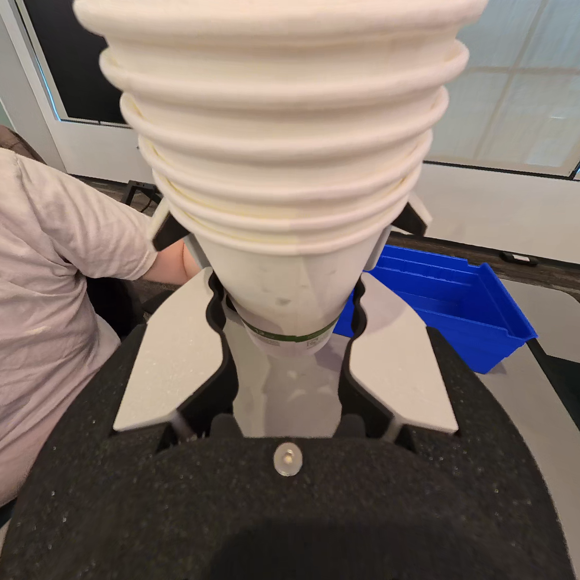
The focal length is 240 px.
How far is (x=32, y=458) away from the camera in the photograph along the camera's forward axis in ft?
1.07

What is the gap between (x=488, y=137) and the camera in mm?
2161

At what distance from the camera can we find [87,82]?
1.52 meters

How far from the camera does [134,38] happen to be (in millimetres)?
40

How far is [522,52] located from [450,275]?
2.65 meters

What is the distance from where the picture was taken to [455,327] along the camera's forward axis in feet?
1.14

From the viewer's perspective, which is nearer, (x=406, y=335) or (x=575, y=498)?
(x=406, y=335)

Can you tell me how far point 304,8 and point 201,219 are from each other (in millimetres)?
45

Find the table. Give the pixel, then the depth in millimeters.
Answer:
(539, 317), 516 millimeters

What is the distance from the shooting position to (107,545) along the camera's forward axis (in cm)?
3.8

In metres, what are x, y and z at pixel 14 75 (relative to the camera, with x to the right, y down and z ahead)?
(-3.054, -2.387, 2.702)

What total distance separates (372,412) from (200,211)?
70mm

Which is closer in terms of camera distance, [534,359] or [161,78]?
[161,78]

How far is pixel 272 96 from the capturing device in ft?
0.13

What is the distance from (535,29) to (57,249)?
315.9cm

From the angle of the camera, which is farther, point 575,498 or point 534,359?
point 534,359

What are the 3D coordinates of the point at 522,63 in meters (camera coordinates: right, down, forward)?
(1.798, -1.751, 1.884)

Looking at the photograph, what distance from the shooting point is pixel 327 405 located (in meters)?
0.33
